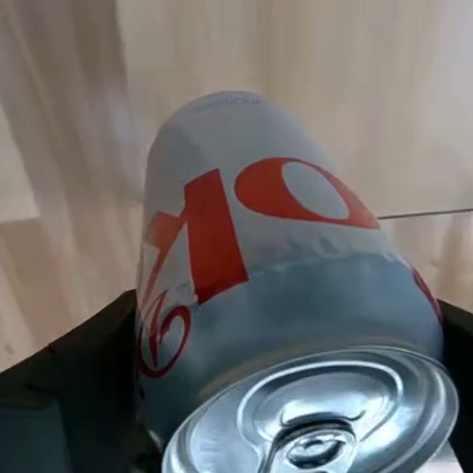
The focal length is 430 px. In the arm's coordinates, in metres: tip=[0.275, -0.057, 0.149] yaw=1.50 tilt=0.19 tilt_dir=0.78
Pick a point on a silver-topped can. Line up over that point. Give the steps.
Silver-topped can: at (292, 379)
Going straight down, the gripper lands at: (291, 308)
Error right in the image ≈ -0.009 m
Error up in the image ≈ 0.013 m, after correcting for the viewing angle (in raw pixels, the point is below the landing spot)
Image right, in the arm's axes = (cos(yaw), sin(yaw)) = (cos(1.50), sin(1.50)) = (0.071, 0.997)
Image up, in the arm's axes = (-sin(yaw), cos(yaw)) = (-0.997, 0.071)
Move = error right · image right + error up · image up = -0.009 · (0.071, 0.997) + 0.013 · (-0.997, 0.071) = (-0.014, -0.008) m
Target = tip + move = (0.275, -0.057) + (-0.014, -0.008) = (0.261, -0.065) m
Length of the move = √((-0.014)² + (-0.008)²) = 0.016 m
Already lined up (within 0.02 m)? 0.016 < 0.02, so yes
